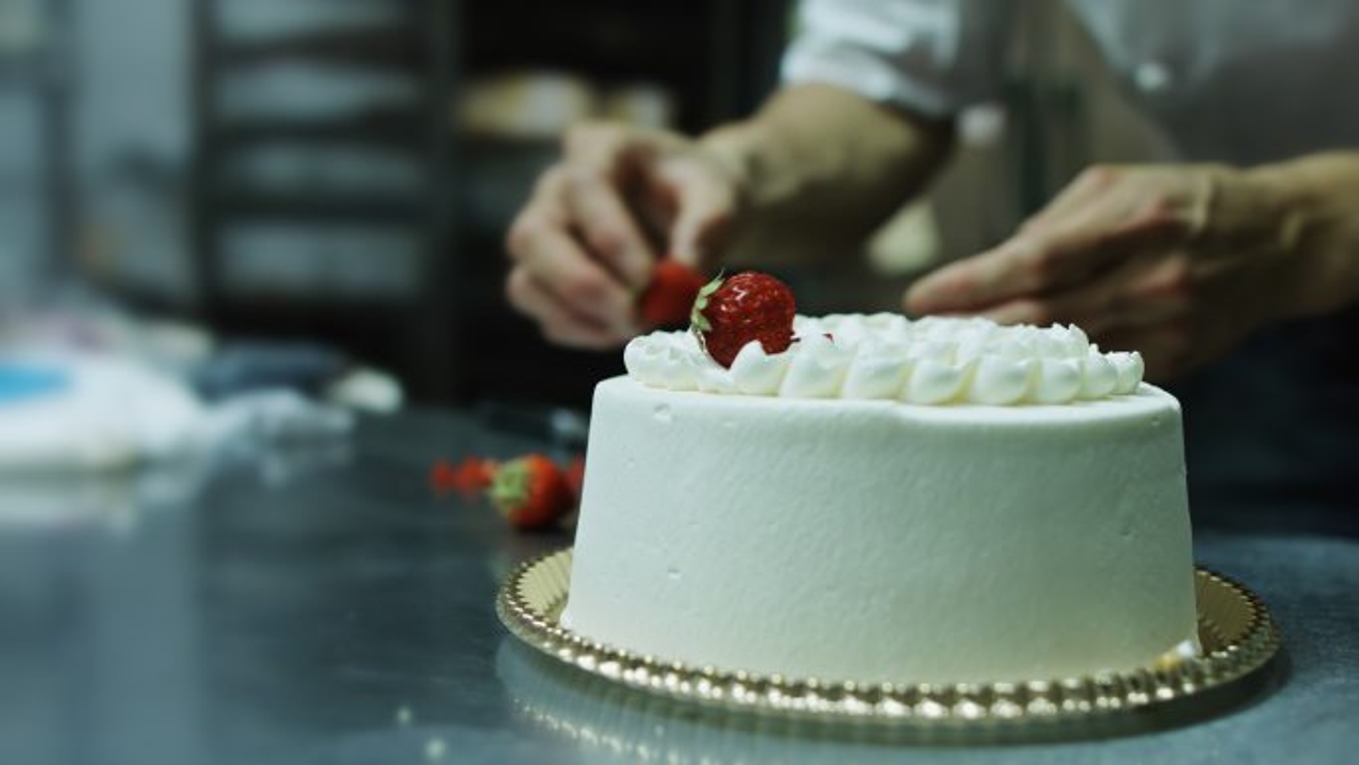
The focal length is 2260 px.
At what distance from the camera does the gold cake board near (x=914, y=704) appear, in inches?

Approx. 25.7 inches

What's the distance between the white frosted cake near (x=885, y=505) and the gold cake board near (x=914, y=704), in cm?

Approx. 6.8 centimetres

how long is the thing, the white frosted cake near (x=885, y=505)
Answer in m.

Approx. 0.186 metres

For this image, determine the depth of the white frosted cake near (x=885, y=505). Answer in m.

Approx. 0.692 metres

